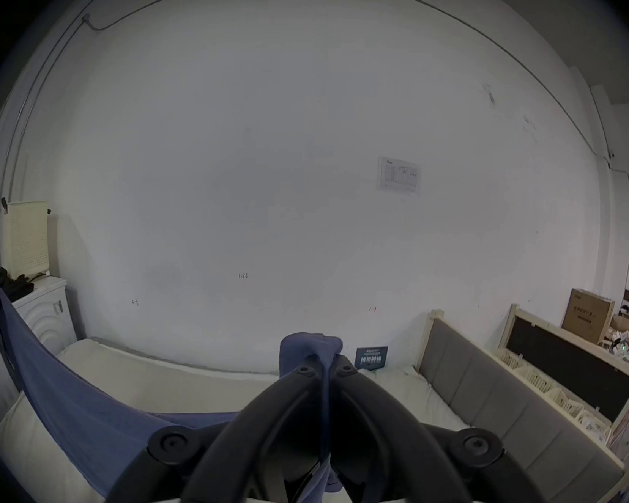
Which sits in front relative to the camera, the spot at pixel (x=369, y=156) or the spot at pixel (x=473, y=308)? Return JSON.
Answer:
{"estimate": "spot at pixel (x=369, y=156)"}
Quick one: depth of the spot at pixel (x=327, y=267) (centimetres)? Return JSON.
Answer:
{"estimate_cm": 93.6}
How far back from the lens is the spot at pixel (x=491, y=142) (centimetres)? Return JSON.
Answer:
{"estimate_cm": 89.7}
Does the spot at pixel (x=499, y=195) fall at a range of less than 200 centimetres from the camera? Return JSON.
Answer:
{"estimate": true}
